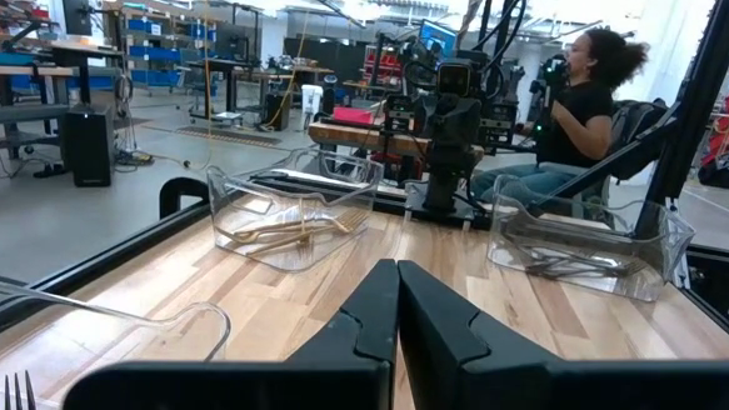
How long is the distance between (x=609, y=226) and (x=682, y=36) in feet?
13.02

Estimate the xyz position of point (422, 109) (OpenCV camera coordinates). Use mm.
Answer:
(82, -138, 587)

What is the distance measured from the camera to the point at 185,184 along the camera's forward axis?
66.3 centimetres

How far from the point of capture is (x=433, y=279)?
92mm

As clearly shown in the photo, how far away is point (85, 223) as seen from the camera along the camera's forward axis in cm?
257.1

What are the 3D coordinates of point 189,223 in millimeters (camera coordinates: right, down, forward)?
(-264, 27, 606)

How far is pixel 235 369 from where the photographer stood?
0.03m

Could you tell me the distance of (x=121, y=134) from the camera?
13.581 feet

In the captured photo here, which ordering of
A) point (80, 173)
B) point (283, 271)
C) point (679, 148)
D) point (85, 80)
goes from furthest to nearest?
point (85, 80) → point (80, 173) → point (679, 148) → point (283, 271)

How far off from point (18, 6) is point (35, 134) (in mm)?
1055

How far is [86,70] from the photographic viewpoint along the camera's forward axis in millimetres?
3723

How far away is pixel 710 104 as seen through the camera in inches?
24.41

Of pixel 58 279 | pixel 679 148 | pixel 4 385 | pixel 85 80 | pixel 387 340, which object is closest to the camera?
pixel 387 340

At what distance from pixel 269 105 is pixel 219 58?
0.84 meters

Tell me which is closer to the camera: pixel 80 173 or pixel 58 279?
pixel 58 279

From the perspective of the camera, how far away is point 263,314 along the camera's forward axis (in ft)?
1.38

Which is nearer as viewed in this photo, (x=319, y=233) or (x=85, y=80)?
(x=319, y=233)

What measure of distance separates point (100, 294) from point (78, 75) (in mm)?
4255

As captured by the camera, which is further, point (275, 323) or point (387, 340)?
point (275, 323)

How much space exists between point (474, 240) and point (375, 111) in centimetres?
152.1

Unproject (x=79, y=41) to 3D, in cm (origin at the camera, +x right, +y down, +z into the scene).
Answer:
(-260.6, -148.9, 365.6)

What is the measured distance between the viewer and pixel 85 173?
3.24 m

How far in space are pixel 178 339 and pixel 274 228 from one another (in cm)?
24.4
